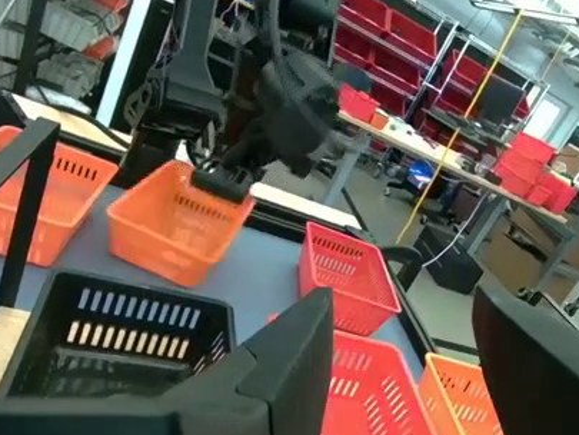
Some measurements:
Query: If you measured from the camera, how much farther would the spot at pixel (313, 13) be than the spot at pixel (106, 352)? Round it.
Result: by 11 cm
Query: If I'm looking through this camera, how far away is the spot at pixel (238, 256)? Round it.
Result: The spot at pixel (238, 256) sits about 59 cm away.
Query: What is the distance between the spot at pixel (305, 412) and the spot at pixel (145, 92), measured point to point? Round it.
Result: Approximately 59 cm.
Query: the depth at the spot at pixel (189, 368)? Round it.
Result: About 33 cm from the camera.
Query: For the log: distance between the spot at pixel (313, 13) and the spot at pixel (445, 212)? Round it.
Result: About 403 cm apart.
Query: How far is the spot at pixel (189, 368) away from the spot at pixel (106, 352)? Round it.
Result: They're about 5 cm apart.
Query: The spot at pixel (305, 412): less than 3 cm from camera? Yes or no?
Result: no
